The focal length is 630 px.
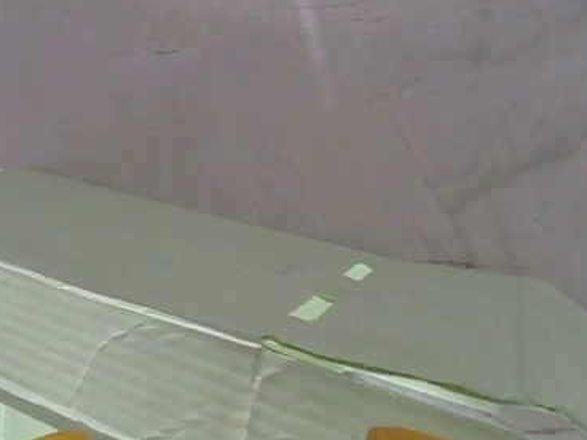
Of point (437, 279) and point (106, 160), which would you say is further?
point (106, 160)

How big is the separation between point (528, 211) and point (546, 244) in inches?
0.42

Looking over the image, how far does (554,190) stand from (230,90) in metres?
0.107

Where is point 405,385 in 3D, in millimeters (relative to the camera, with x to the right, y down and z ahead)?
(19, 29, 111)

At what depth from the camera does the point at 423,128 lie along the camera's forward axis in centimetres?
19.9

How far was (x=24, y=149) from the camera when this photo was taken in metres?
0.247

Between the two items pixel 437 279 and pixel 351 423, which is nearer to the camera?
pixel 351 423

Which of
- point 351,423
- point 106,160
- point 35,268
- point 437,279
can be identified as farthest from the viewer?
point 106,160

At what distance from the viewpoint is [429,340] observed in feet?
0.427

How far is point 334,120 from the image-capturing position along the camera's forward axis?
207 mm

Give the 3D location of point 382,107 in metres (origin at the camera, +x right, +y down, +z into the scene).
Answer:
(0.027, -0.035, 0.202)

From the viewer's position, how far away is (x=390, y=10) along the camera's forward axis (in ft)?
0.653

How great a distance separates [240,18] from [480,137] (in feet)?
0.290

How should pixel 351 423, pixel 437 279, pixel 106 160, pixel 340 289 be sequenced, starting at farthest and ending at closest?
pixel 106 160
pixel 437 279
pixel 340 289
pixel 351 423

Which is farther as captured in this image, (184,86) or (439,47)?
(184,86)

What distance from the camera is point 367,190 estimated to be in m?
0.205

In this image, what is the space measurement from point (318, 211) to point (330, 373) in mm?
103

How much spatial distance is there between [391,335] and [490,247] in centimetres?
7.7

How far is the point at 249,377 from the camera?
11.7 centimetres

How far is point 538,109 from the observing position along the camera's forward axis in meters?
0.189

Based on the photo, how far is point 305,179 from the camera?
211 mm

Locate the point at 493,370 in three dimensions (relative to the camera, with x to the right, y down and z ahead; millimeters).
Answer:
(36, 28, 120)
